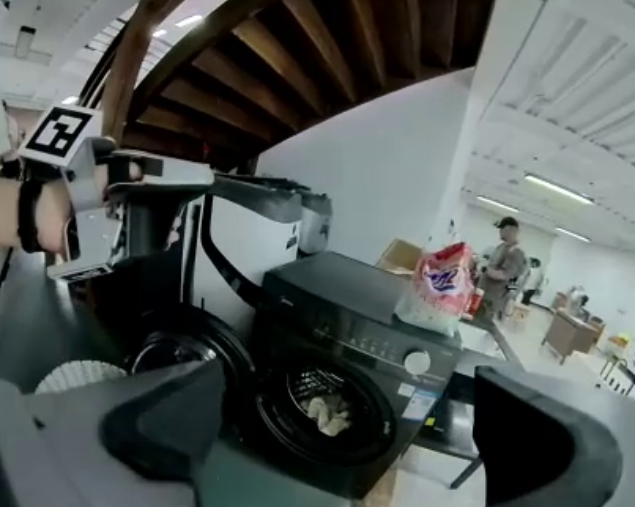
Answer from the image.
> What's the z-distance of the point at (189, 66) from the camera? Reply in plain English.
Maybe 39.5 inches.
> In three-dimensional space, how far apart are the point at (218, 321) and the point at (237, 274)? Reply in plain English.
About 10.8 inches, straight-line.
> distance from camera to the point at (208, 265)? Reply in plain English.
The depth is 36.9 inches.
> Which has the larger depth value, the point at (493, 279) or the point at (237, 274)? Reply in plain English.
The point at (493, 279) is the farther one.
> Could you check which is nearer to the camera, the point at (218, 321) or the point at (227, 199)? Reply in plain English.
The closer one is the point at (218, 321).
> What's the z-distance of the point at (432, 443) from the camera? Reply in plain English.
Around 39.5 inches.
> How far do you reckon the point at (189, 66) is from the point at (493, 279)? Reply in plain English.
The distance is about 123.7 inches.
